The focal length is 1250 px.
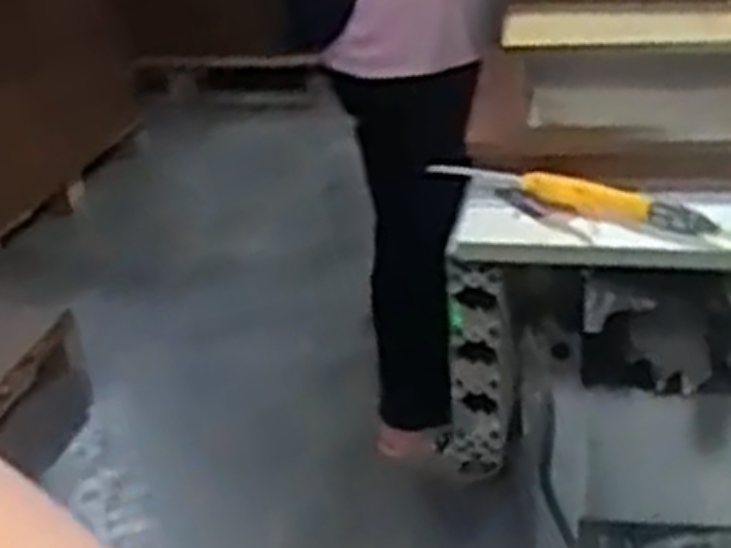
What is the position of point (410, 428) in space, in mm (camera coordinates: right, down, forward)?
(88, 300, 2424)

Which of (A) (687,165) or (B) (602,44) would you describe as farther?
(B) (602,44)

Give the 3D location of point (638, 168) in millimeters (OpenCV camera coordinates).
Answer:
(278, -107, 1276)

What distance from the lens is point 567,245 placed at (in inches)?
46.98

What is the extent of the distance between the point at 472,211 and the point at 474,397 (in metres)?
0.20

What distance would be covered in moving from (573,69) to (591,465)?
20.47 inches

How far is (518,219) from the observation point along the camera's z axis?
1224mm

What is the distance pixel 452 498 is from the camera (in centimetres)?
237.0

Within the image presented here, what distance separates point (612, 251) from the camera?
118.1 centimetres

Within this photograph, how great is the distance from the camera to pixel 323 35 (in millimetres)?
2045

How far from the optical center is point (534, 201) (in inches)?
49.24

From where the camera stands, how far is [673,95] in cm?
152.8

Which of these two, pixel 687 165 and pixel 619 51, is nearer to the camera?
pixel 687 165

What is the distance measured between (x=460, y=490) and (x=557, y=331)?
86.9 cm

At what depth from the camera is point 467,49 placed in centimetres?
198.6

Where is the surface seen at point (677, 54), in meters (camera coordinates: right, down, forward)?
(0.393, -0.275, 1.583)

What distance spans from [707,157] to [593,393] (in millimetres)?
438

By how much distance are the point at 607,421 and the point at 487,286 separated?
48.0 centimetres

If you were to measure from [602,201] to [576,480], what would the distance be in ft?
1.79

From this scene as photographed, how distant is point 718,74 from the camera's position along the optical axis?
1539mm
